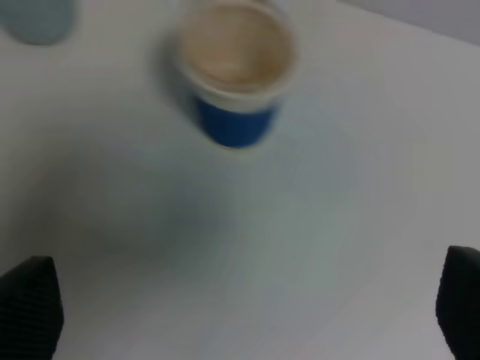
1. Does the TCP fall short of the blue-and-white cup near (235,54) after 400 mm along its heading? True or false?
False.
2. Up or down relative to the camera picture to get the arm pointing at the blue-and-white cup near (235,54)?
Go up.
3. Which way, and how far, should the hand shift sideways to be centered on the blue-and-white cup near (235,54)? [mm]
Best guess: 6 mm left.
